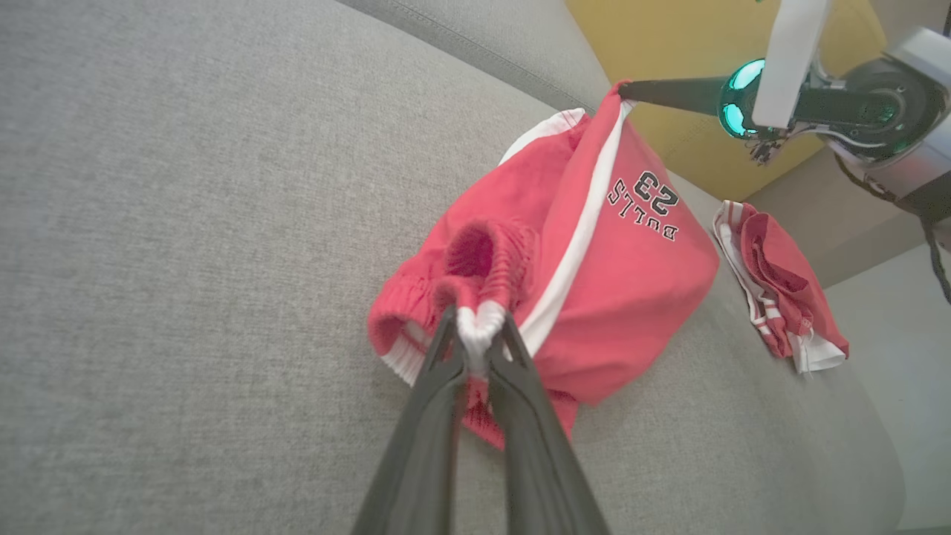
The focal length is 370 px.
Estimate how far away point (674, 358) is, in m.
0.24
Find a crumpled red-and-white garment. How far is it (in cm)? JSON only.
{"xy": [779, 282], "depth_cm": 33.7}
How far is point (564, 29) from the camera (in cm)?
65.9
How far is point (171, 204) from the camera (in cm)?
12.9
